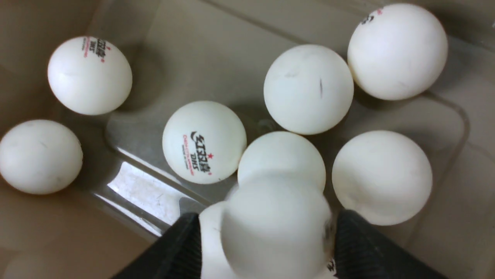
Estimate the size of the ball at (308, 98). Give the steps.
Actual span ≈ 3.6 cm
Edge pixels: (308, 44), (308, 134)
Span in pixels = 134 − 44 = 90 px
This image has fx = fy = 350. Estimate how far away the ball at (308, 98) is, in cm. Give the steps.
Depth = focal length × actual span ÷ span in pixels = 350 × 3.6 ÷ 90 = 14.0 cm
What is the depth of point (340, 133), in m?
0.169
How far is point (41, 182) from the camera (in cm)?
16.9
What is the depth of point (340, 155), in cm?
14.5
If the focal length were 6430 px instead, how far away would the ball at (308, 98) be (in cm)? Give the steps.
Depth = focal length × actual span ÷ span in pixels = 6430 × 3.6 ÷ 90 = 257.2 cm
